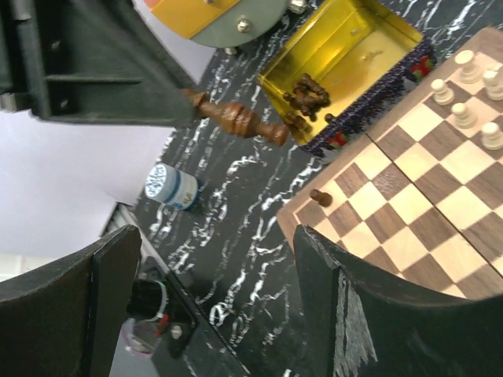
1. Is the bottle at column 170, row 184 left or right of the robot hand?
Left, as far as I can tell.
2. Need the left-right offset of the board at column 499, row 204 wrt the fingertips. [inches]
About 8.6 inches to the right, I think.
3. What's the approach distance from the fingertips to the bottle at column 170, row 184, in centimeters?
Roughly 29.2 centimeters ahead of the tips.
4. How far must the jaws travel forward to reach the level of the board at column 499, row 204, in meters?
The board at column 499, row 204 is 0.077 meters ahead.
